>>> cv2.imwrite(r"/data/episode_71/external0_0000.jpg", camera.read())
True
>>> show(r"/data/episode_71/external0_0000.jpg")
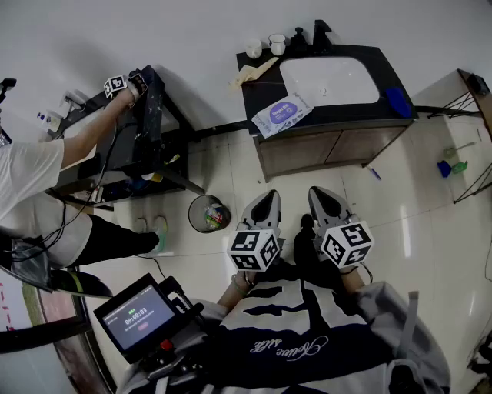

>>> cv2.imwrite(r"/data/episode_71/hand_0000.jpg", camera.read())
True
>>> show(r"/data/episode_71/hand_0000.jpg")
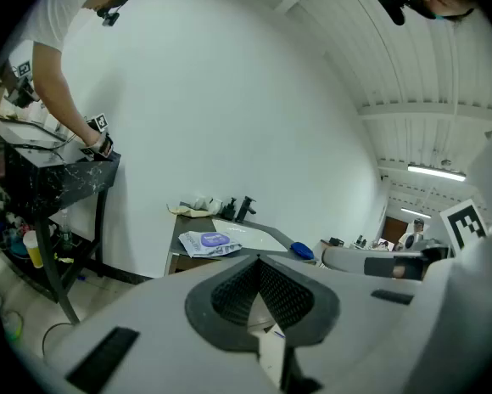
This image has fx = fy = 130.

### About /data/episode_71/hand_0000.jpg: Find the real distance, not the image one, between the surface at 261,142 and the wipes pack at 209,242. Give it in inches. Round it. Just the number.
29

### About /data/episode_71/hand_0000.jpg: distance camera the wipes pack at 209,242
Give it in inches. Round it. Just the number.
15

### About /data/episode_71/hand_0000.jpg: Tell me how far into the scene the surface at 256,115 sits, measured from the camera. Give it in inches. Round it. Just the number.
31

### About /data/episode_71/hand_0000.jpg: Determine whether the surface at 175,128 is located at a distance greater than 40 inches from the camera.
no

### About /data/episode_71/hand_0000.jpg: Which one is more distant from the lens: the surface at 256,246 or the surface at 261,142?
surface at 261,142

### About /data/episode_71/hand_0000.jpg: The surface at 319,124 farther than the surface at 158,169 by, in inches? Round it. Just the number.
16

